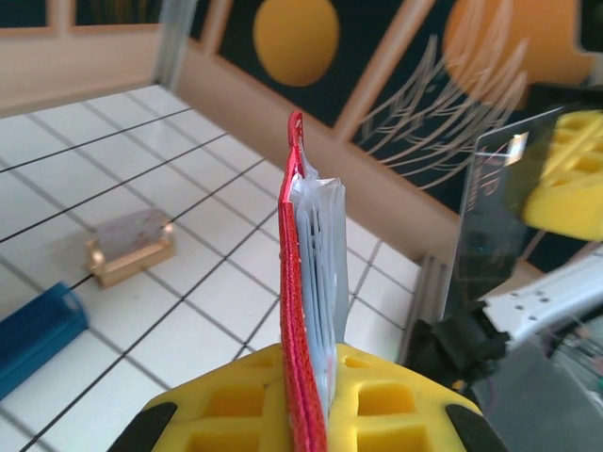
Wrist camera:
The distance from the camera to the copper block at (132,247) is 47.3 cm.
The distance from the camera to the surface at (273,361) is 8.0 cm.
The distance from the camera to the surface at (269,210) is 68.7 cm.
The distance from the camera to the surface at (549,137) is 15.1 cm.
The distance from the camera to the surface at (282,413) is 6.1 cm.
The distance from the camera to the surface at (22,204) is 47.4 cm.
